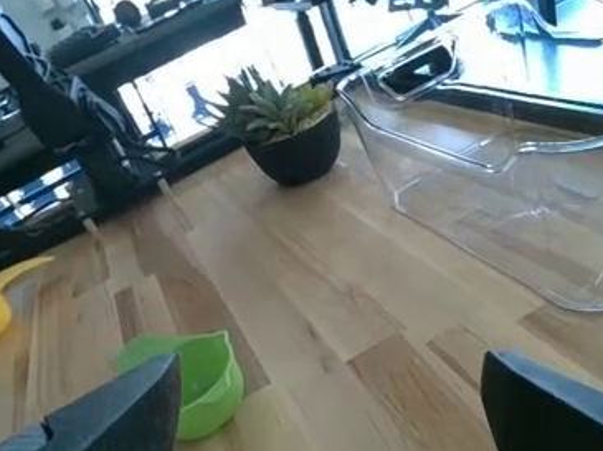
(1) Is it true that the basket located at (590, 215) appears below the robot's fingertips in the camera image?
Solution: no
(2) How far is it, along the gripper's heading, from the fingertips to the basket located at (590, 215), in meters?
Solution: 0.249 m
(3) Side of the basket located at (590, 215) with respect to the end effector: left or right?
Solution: right
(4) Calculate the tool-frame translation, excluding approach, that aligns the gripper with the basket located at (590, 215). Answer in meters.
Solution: 0.190 m right and 0.027 m down
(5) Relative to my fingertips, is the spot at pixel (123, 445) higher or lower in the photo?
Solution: lower
